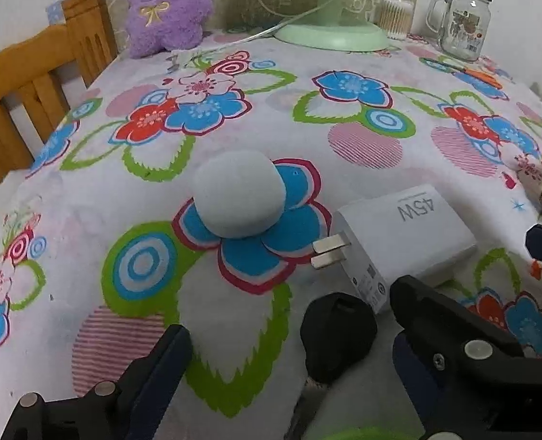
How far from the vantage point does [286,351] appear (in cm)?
11.1

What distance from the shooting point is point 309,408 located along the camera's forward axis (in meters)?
0.10

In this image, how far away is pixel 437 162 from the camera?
0.18m

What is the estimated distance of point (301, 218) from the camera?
154mm

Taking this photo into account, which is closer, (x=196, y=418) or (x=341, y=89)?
(x=196, y=418)

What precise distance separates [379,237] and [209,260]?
0.259 feet

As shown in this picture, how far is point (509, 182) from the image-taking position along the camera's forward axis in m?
0.17

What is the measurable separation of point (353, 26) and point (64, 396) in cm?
50.1

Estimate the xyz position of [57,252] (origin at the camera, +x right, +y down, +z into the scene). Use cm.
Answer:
(-13.3, 1.6, 14.7)

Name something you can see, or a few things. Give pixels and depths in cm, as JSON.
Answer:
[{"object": "pale rounded block", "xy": [239, 194], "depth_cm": 14.4}, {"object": "black-headed key", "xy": [335, 336], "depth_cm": 10.7}]

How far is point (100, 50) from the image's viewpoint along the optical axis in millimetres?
383

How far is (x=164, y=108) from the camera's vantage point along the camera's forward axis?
242 millimetres

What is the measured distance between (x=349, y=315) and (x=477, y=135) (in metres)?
0.22

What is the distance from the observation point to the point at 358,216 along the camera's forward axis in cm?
12.0

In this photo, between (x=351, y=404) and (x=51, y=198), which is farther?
(x=51, y=198)

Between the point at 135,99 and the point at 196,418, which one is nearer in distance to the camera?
the point at 196,418

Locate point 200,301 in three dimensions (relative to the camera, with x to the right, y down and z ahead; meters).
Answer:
(-0.032, 0.036, 0.126)

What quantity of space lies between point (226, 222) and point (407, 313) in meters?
0.09
